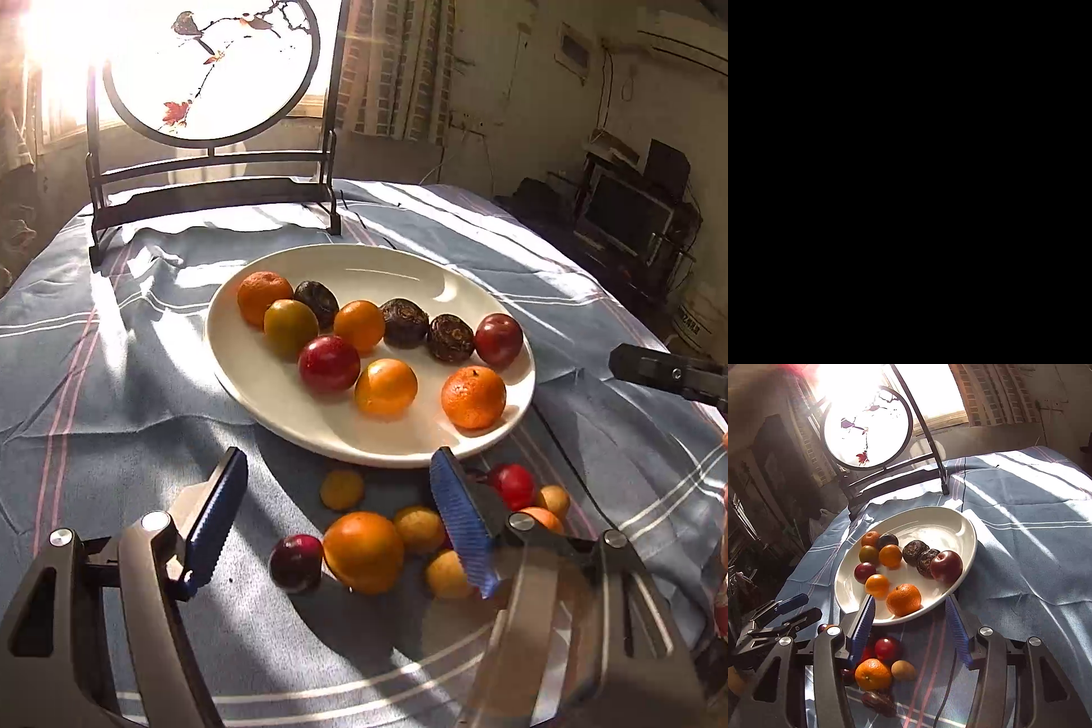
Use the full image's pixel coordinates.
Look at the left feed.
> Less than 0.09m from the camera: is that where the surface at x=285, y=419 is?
No.
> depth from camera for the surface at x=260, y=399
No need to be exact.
Along the camera's viewing axis, the surface at x=260, y=399 is 0.21m out.
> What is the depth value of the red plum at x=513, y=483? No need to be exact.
Judging by eye, the red plum at x=513, y=483 is 0.18m from the camera.
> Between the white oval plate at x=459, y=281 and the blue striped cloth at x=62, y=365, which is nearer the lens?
In the depth comparison of the blue striped cloth at x=62, y=365 and the white oval plate at x=459, y=281, the closer one is the blue striped cloth.
